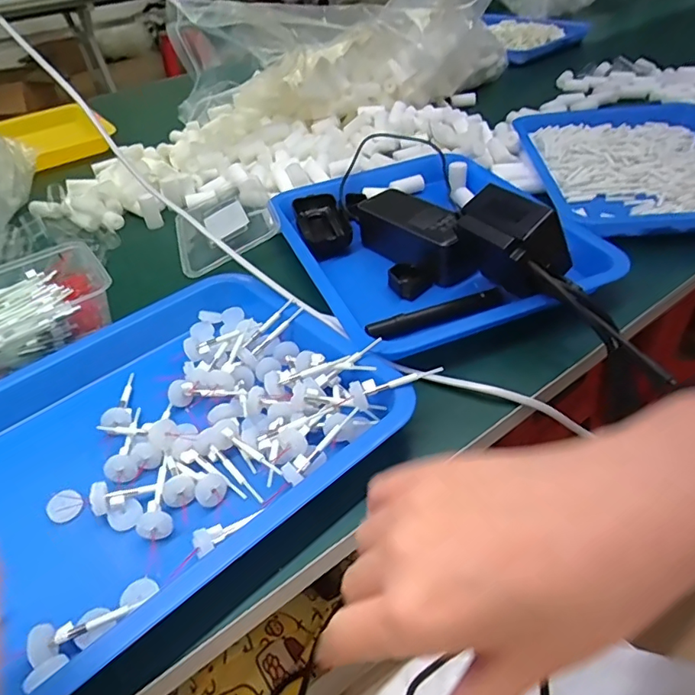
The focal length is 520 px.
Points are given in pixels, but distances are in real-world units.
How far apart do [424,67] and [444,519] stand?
0.763 meters

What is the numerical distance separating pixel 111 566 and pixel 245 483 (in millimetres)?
91

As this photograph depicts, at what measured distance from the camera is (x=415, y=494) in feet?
0.635

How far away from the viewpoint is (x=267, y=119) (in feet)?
2.624

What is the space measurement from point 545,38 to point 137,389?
43.37 inches

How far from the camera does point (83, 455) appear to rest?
0.384 metres

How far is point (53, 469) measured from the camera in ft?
1.235

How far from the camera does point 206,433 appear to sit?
1.190ft

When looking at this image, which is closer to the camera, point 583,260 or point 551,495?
point 551,495

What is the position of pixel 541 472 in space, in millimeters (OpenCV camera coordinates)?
(67, 43, 181)

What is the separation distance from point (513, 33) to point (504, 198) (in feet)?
2.848

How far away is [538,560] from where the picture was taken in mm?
159

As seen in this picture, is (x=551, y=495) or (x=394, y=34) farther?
(x=394, y=34)

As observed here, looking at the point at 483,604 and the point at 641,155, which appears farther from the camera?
the point at 641,155

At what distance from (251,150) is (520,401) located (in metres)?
0.553

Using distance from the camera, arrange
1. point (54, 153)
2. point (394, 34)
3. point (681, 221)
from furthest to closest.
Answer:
point (54, 153), point (394, 34), point (681, 221)

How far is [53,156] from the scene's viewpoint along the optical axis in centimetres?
100.3

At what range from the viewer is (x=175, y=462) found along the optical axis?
360mm

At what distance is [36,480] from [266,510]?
17.6 cm

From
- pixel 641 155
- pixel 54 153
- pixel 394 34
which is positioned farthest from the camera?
pixel 54 153

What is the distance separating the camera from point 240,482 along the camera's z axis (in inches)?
13.78

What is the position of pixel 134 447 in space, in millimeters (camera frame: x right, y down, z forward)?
(-149, 70, 363)

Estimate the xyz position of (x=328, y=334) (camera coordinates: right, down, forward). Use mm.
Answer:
(-15, -10, 422)
